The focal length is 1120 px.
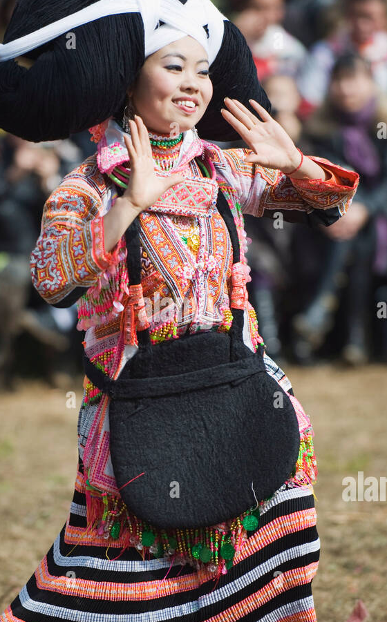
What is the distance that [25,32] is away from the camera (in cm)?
248

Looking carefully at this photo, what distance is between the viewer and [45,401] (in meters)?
6.18

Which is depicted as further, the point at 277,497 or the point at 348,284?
the point at 348,284

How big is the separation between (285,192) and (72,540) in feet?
3.27

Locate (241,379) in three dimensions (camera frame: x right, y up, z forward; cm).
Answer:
(11, -16, 264)

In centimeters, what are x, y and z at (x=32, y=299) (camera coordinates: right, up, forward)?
(-93, 7, 648)

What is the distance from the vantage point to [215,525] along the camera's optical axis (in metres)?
2.57

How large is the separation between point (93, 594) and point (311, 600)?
51 cm

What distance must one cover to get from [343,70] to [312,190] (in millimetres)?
4454

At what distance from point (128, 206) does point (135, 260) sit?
165 millimetres

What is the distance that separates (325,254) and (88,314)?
4424mm

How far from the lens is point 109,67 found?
2461 millimetres

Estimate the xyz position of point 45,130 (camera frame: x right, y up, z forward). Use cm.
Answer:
(-33, 40, 250)

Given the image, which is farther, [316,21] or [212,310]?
[316,21]

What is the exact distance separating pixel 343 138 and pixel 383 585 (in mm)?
3818

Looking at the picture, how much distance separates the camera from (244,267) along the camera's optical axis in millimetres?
2698

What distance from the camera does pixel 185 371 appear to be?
8.52 feet

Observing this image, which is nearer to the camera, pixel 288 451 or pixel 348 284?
pixel 288 451

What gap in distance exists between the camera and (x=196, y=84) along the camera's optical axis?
257 centimetres

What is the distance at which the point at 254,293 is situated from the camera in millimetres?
6630

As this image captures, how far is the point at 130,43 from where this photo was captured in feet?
8.17
